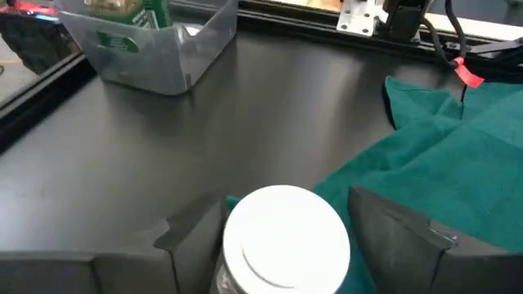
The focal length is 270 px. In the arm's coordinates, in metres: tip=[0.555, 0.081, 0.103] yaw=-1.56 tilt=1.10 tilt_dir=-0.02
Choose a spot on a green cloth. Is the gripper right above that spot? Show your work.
Green cloth: pixel (444, 167)
Spot straight below the gripper: (288, 195)
Error right in the picture: about 0.121 m
Error up in the picture: about 0.057 m
Picture right, in the arm's axes = (cos(yaw), sin(yaw)) = (cos(-1.56), sin(-1.56)) = (0.011, -1.000)
Picture up, in the arm's axes = (-sin(yaw), cos(yaw)) = (1.000, 0.011)
Move = error right * picture right + error up * picture up = 0.121 * (0.011, -1.000) + 0.057 * (1.000, 0.011) = (0.058, -0.120) m
New position = tip + move = (0.555, 0.081) + (0.058, -0.120) = (0.613, -0.039) m
Length of the move = sqrt(0.058^2 + (-0.120)^2) = 0.133 m
Lined up (within 0.02 m)? 0.133 >= 0.02, so no
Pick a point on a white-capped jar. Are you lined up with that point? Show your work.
White-capped jar: pixel (288, 247)
Spot straight below the gripper: (288, 195)
Error right in the picture: about -0.002 m
Error up in the picture: about -0.026 m
Picture right, in the arm's axes = (cos(yaw), sin(yaw)) = (cos(-1.56), sin(-1.56)) = (0.011, -1.000)
Picture up, in the arm's axes = (-sin(yaw), cos(yaw)) = (1.000, 0.011)
Move = error right * picture right + error up * picture up = -0.002 * (0.011, -1.000) + (-0.026) * (1.000, 0.011) = (-0.026, 0.002) m
New position = tip + move = (0.555, 0.081) + (-0.026, 0.002) = (0.529, 0.083) m
Length of the move = sqrt((-0.026)^2 + 0.002^2) = 0.026 m
Lined up (within 0.02 m)? 0.026 >= 0.02, so no
